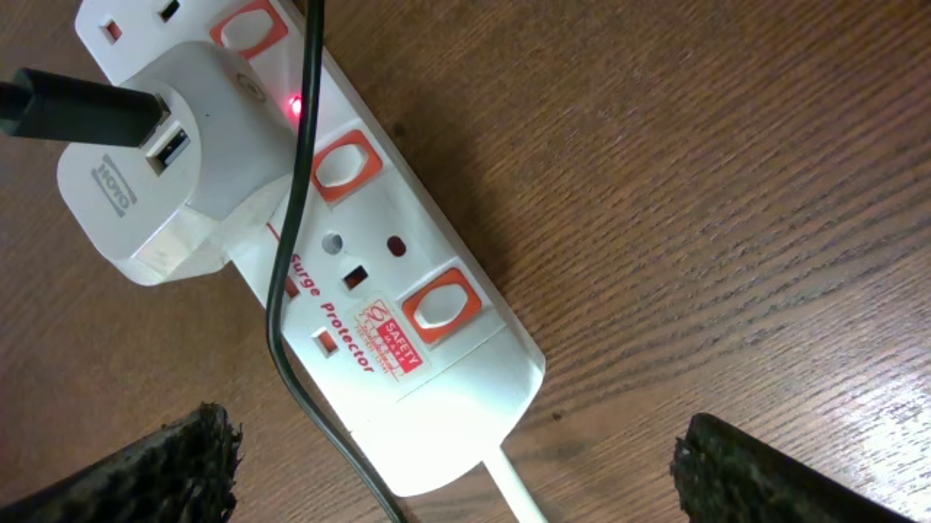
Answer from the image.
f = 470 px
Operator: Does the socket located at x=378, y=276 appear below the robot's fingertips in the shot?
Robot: No
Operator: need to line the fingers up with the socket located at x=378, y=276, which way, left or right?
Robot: left
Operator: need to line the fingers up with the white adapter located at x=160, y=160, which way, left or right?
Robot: left
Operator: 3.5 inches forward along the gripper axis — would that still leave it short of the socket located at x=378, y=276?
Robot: No
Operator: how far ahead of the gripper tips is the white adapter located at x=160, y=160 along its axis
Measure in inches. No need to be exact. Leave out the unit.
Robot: 2
